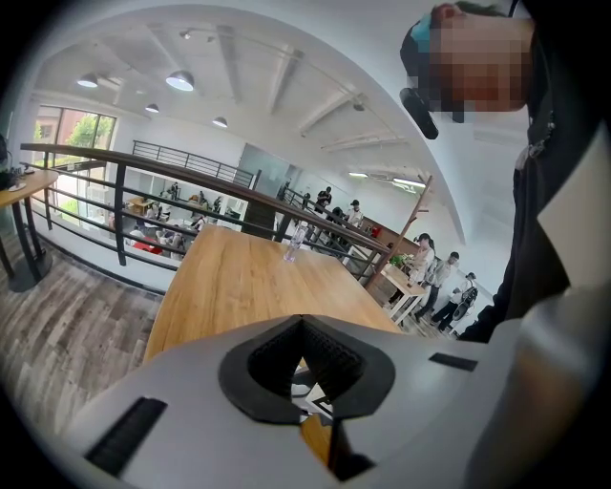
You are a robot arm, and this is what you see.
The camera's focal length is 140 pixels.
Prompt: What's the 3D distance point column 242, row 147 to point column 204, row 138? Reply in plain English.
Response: The distance of point column 242, row 147 from point column 204, row 138 is about 1.43 metres.

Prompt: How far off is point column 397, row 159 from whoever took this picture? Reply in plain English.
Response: By my estimate, point column 397, row 159 is 3.34 metres from the camera.

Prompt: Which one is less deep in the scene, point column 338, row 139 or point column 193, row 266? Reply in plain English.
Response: Looking at point column 338, row 139 and point column 193, row 266, the camera sits closer to point column 193, row 266.

